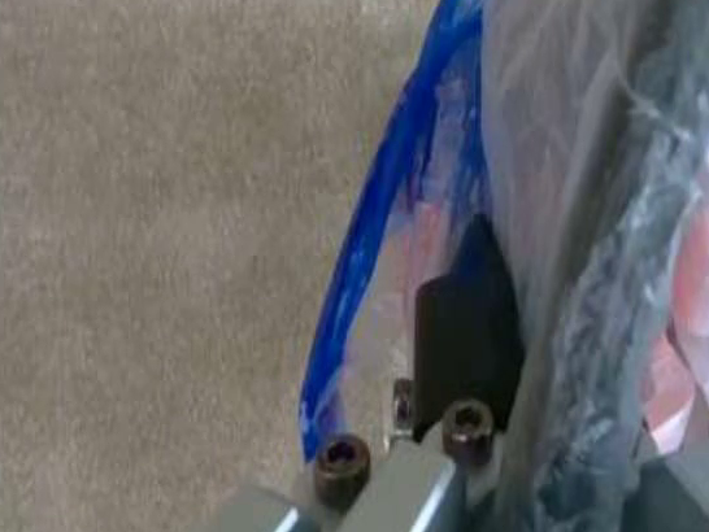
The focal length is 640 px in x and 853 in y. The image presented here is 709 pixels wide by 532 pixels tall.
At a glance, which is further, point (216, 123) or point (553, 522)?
point (216, 123)

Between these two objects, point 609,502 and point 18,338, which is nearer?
point 609,502

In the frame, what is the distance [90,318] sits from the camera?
1.375 ft

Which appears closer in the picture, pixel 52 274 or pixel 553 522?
pixel 553 522

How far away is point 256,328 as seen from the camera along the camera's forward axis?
1.440 ft

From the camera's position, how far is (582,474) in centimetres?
9.1

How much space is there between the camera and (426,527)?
85 millimetres

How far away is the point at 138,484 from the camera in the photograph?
1.393 feet

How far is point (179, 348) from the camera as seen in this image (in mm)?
429

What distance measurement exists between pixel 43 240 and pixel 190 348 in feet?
0.324

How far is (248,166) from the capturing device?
17.18 inches

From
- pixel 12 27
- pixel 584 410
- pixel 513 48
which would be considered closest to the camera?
pixel 584 410

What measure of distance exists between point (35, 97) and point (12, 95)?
12mm

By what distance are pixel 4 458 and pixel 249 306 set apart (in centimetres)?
15.7

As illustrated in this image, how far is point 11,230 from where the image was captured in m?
0.410

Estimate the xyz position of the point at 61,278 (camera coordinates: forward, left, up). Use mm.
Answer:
(416, 178, -6)

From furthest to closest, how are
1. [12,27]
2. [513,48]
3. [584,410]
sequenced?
[12,27] > [513,48] > [584,410]

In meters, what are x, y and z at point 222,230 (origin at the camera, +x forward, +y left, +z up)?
(0.433, 0.085, 0.018)

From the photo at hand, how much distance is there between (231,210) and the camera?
1.425 ft

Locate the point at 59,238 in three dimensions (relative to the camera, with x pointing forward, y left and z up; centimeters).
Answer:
(41.5, 17.9, 1.3)

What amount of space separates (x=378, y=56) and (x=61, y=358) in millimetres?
253

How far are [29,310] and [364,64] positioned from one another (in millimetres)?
243

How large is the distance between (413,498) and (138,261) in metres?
0.366
